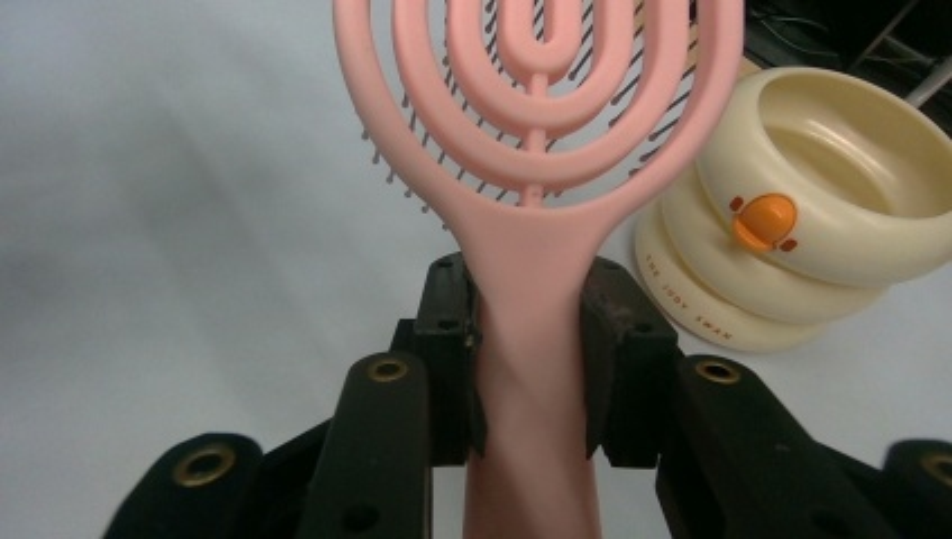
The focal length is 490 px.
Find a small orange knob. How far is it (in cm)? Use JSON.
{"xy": [764, 221], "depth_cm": 17.1}
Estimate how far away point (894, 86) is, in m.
1.480
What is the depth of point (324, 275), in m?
0.236
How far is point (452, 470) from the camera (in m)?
0.196
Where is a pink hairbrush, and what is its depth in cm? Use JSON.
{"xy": [513, 39], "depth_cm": 7.2}
